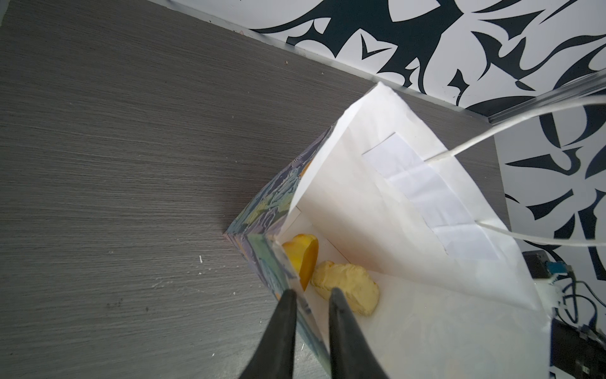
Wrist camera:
Query: Side of the paper bag at 376,210 with respect to the end effector: left or right?
Result: Right
Query: How much more must the gripper move forward for its fingers to be level with the paper bag at 376,210? A rough figure will do. Spell it out.
Result: Twelve centimetres
